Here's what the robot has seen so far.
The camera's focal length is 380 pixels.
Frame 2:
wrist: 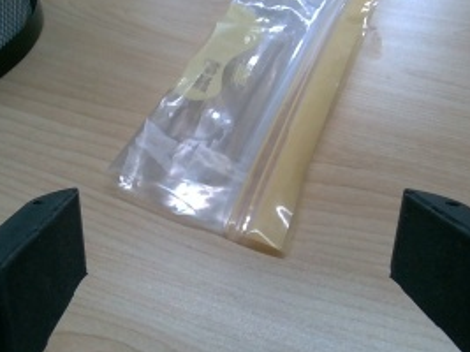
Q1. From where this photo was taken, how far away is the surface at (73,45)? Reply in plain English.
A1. Roughly 270 mm.

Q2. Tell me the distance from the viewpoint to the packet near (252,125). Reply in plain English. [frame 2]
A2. Estimated at 217 mm.

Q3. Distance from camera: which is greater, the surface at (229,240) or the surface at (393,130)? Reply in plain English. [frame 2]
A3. I'd go with the surface at (393,130).

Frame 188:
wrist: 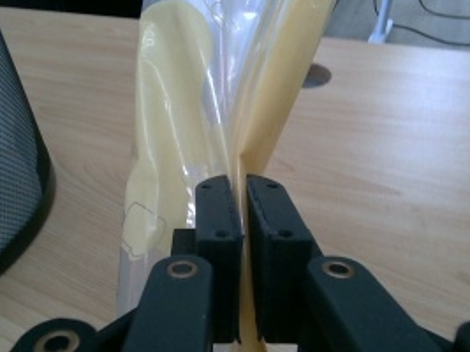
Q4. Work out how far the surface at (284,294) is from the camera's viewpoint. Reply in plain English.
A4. Somewhere near 72 mm.

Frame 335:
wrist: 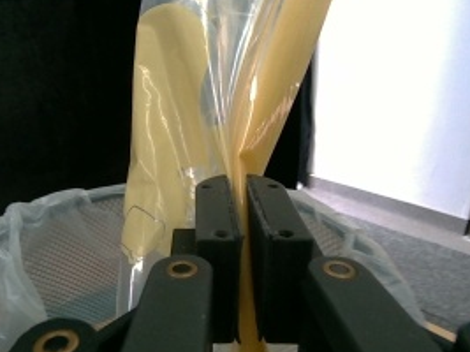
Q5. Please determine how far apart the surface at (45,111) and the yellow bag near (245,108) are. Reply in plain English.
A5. Around 1183 mm.

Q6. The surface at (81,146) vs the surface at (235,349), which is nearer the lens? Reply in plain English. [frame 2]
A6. The surface at (235,349) is closer to the camera.

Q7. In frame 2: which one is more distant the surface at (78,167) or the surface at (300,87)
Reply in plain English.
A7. The surface at (300,87) is further away.

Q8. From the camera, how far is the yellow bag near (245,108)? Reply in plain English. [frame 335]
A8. Looks like 112 mm.

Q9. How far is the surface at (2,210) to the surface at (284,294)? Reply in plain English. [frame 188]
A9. Around 208 mm, point to point.

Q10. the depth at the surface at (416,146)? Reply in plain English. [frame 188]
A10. I'd estimate 293 mm.

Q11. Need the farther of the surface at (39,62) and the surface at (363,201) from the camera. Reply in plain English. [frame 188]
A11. The surface at (39,62) is further away.

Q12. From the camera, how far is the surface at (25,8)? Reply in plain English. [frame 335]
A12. That's 984 mm.

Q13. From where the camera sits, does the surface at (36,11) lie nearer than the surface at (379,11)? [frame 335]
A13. yes

